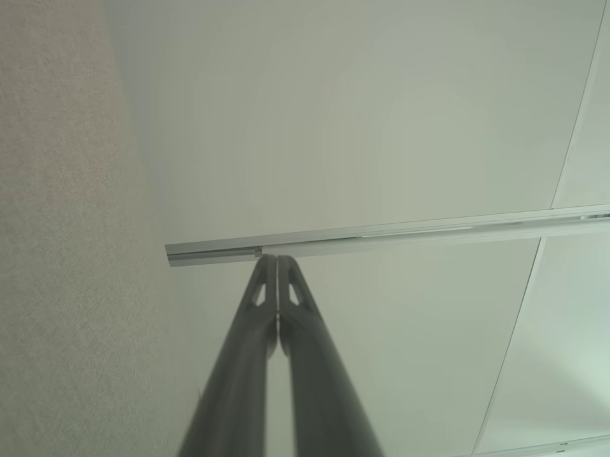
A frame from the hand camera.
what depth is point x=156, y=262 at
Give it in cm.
36.5 cm.
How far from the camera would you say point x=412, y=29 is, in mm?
580 mm.
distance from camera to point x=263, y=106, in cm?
62.1 cm.
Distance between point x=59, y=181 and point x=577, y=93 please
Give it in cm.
88.8 cm.
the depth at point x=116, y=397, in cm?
24.7 cm.
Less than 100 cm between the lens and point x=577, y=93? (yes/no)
Yes.
